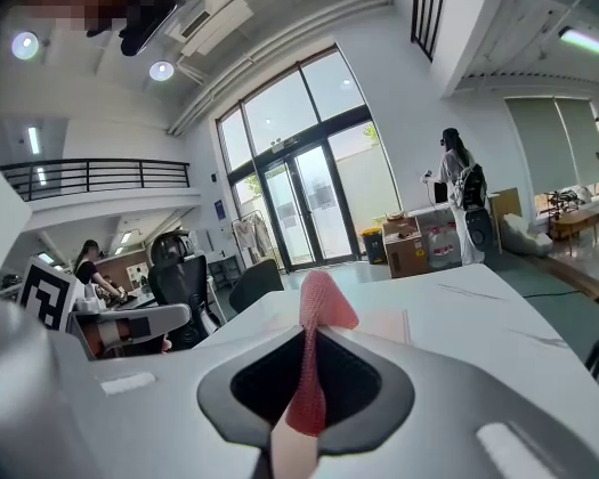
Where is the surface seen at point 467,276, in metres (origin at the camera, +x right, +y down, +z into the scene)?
(0.362, 0.080, 0.275)

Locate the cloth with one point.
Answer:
[318, 303]

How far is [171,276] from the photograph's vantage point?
2.637ft

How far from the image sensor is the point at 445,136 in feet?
4.064

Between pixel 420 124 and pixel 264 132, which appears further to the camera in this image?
pixel 264 132

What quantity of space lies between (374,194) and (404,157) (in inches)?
29.58

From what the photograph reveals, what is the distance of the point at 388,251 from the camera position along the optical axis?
1.903 m

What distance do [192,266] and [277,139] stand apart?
3161 mm

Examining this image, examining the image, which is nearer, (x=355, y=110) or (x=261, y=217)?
(x=355, y=110)

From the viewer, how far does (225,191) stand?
151.86 inches

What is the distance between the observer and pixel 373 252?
2558mm

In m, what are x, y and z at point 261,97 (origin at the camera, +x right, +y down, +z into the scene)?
(-0.900, -3.213, 3.293)

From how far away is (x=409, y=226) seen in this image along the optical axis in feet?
6.540

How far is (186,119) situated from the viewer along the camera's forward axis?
3.594 m

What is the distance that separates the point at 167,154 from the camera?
380.8 cm

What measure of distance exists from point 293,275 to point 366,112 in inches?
128.94

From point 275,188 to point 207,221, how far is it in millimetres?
2094
